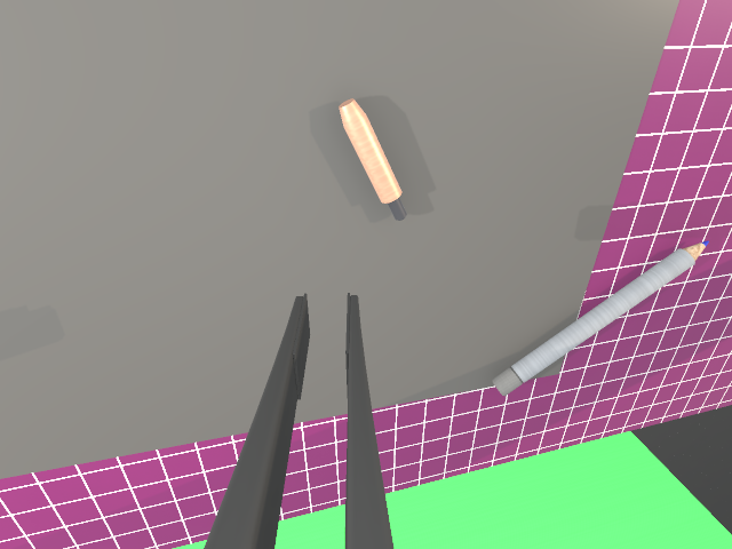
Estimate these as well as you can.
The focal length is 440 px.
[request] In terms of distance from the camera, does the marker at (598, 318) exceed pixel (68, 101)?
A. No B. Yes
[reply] B.
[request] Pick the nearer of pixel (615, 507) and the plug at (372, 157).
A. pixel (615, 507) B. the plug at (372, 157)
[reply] B.
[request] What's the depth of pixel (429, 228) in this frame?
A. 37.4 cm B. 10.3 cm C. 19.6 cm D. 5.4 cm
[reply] C.
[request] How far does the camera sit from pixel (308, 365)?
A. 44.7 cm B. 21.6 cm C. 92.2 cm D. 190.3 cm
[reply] B.
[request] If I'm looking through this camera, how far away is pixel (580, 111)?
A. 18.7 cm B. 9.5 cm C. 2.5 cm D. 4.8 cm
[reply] A.
